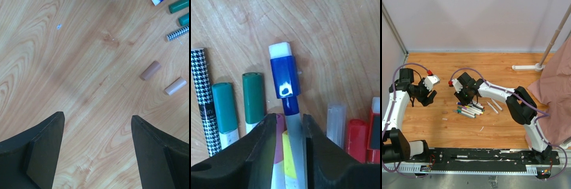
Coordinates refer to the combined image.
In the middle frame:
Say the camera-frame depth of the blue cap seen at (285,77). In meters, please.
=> 0.145 metres.
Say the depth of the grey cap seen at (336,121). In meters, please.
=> 0.150 metres.
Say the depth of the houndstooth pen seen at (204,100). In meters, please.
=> 0.166 metres.
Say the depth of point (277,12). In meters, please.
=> 0.147 metres.
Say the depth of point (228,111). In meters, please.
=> 0.165 metres.
